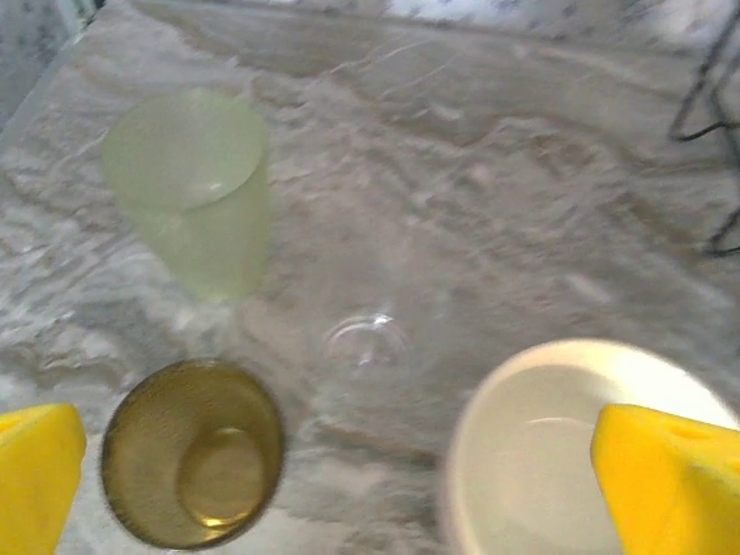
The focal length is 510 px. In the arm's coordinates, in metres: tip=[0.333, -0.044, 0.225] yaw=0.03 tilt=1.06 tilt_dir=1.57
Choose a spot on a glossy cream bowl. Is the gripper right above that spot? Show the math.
Glossy cream bowl: at (520, 490)
Spot straight below the gripper: (317, 541)
Error right in the picture ≈ 0.088 m
Error up in the picture ≈ 0.015 m
Picture right, in the arm's axes = (cos(yaw), sin(yaw)) = (cos(0.03), sin(0.03)) = (1.000, 0.030)
Picture up, in the arm's axes = (-sin(yaw), cos(yaw)) = (-0.030, 1.000)
Move = error right × picture right + error up × picture up = 0.088 × (1.000, 0.030) + 0.015 × (-0.030, 1.000) = (0.088, 0.018) m
Goal = tip + move = (0.333, -0.044) + (0.088, 0.018) = (0.421, -0.026) m
Length of the move = √(0.088² + 0.018²) = 0.090 m
Lined up (within 0.02 m)? 0.090 ≥ 0.02, so no
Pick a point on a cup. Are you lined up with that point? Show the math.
Cup: at (185, 156)
Spot straight below the gripper: (317, 541)
Error right in the picture ≈ -0.080 m
Error up in the picture ≈ 0.182 m
Picture right, in the arm's axes = (cos(yaw), sin(yaw)) = (cos(0.03), sin(0.03)) = (1.000, 0.030)
Picture up, in the arm's axes = (-sin(yaw), cos(yaw)) = (-0.030, 1.000)
Move = error right × picture right + error up × picture up = -0.080 × (1.000, 0.030) + 0.182 × (-0.030, 1.000) = (-0.085, 0.180) m
Goal = tip + move = (0.333, -0.044) + (-0.085, 0.180) = (0.248, 0.136) m
Length of the move = √((-0.085)² + 0.180²) = 0.199 m
Lined up (within 0.02 m)? 0.199 ≥ 0.02, so no
